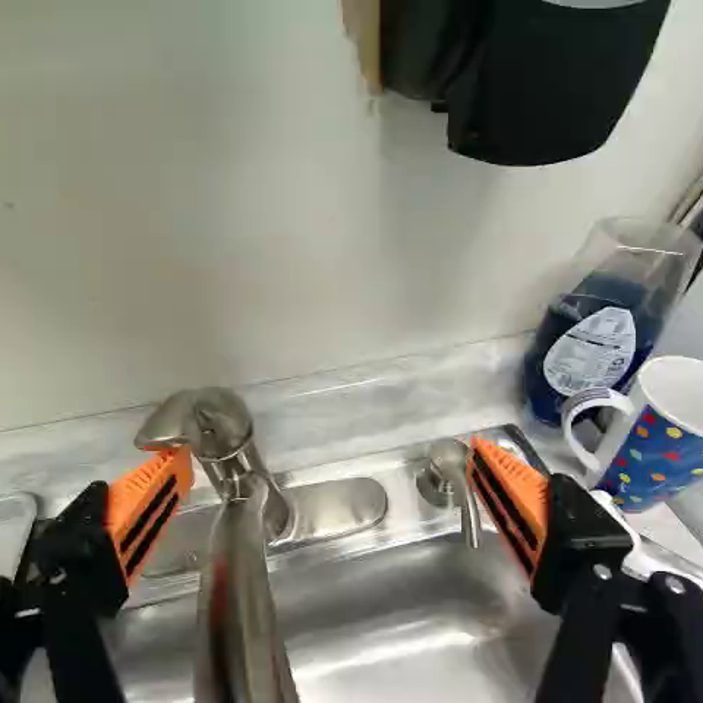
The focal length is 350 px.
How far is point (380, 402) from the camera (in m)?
0.40
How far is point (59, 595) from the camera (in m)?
0.10
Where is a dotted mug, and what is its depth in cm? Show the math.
Location: (689, 413)
Edge pixels: (641, 370), (695, 479)
Apparent size = √((695 − 641)² + (479 − 370)²) = 122 px
True size ≈ 9.5 cm
Depth = focal length × true size / apparent size = 350 × 9.5 / 122 = 27.3 cm
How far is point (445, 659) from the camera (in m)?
0.42
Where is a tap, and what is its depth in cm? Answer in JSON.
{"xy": [445, 476], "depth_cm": 33.4}
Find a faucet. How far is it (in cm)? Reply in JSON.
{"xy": [243, 667], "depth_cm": 12.6}
